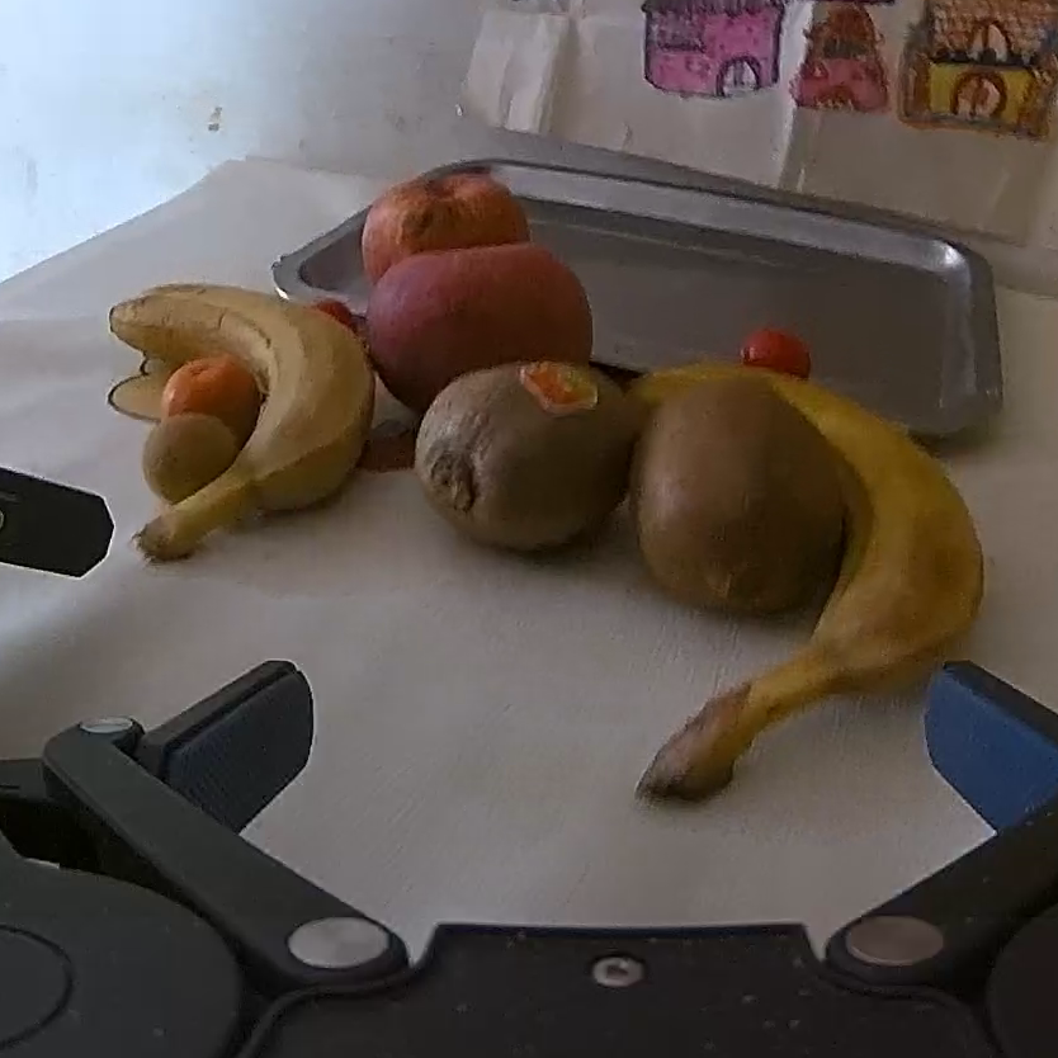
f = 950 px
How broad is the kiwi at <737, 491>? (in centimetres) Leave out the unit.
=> 5.3
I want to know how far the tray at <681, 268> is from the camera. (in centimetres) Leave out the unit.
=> 46.2
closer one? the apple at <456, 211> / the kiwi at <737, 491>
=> kiwi
